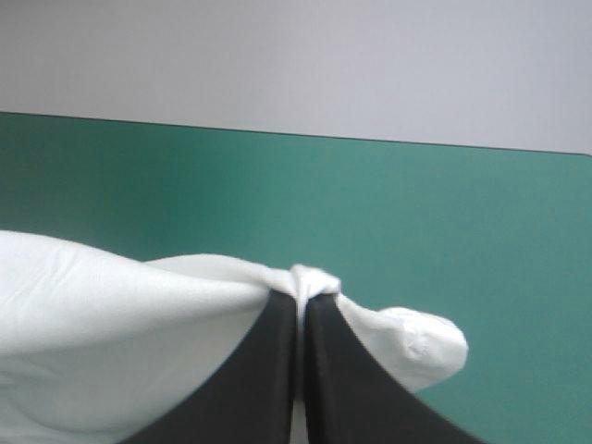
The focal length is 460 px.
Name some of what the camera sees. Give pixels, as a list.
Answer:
- T-shirt (111,341)

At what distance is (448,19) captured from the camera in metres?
0.687

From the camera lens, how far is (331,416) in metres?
0.065

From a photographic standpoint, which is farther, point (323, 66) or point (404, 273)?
point (323, 66)

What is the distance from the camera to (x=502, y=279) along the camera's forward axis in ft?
1.606

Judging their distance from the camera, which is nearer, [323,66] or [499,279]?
[499,279]

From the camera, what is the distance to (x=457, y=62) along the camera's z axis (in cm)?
64.7

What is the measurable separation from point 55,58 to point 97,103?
0.112 m

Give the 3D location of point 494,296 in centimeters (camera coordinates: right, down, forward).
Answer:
(20.8, 10.0, 48.1)

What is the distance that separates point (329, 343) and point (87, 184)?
544 mm

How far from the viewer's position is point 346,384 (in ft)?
0.247

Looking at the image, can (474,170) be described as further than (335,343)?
Yes

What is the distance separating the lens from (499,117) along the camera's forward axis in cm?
59.9

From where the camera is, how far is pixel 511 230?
1.697 feet

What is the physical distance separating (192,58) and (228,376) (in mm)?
640

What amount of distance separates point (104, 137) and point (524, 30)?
2.008ft

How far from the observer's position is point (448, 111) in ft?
1.986

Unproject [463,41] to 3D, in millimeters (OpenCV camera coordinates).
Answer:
(243, -230, 666)
